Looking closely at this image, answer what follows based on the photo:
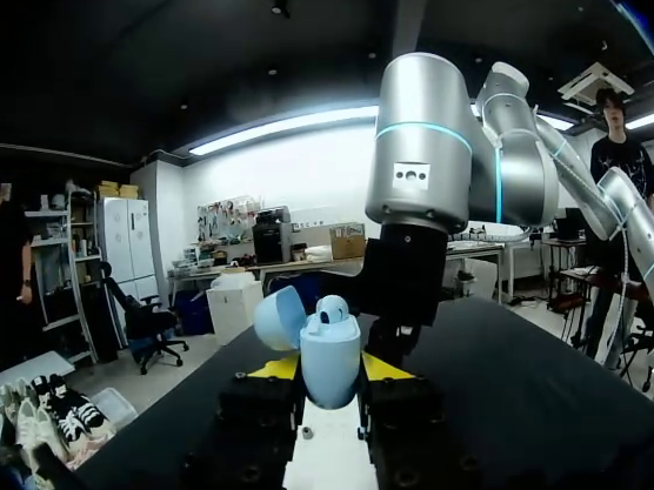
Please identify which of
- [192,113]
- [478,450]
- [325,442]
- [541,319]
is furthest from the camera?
[192,113]

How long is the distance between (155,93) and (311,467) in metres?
4.048

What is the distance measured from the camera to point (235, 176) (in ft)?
11.308

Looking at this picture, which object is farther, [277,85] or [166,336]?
[277,85]

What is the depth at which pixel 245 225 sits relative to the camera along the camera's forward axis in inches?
132.29

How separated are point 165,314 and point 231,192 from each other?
6.691 feet

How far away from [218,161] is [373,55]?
2.744 meters

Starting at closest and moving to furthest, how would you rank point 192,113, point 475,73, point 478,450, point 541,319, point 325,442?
1. point 478,450
2. point 325,442
3. point 541,319
4. point 475,73
5. point 192,113

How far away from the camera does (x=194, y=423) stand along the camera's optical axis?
23.5 centimetres

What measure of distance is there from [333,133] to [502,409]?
3490 millimetres

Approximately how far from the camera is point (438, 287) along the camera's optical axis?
17.7 cm

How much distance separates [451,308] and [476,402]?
396 mm

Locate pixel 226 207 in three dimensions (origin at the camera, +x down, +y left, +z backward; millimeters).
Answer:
(-569, 1481, -3433)

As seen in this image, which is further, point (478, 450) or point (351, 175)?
point (351, 175)

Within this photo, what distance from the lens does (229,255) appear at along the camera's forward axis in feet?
11.199

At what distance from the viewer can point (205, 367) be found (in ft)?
1.345

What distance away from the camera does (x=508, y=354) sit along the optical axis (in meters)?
0.303

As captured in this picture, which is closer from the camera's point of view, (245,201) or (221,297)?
(221,297)

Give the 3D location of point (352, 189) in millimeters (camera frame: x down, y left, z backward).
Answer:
(-717, -323, -3152)

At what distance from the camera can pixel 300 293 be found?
9.147ft

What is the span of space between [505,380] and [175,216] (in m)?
4.152

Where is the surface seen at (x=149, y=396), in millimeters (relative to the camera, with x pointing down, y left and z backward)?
(1128, 1383, -1272)

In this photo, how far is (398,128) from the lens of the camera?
0.186 metres
